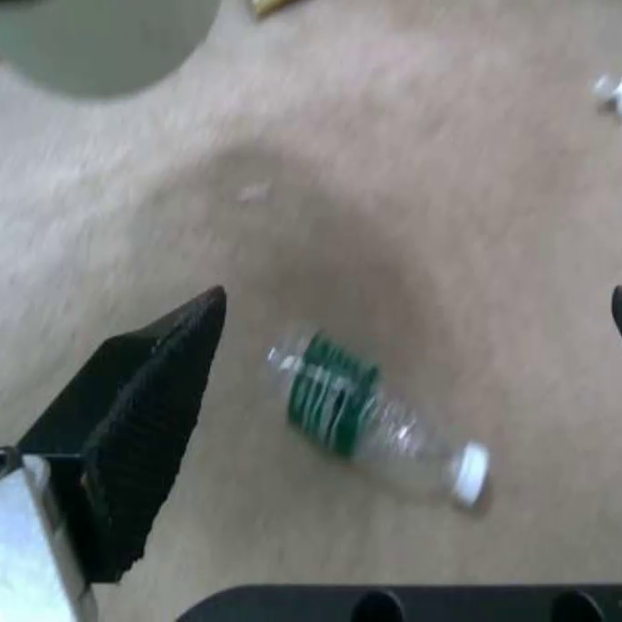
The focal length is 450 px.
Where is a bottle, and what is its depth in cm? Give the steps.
Location: (368, 418)
Edge pixels: (270, 351), (477, 502)
Apparent span = √((477 − 270)² + (502 − 351)²) = 256 px
Actual span ≈ 20.5 cm
Depth = focal length × actual span ÷ apparent span = 450 × 20.5 ÷ 256 = 36.0 cm
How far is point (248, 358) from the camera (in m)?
0.407
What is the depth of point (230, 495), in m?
0.347
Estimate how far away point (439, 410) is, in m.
0.388
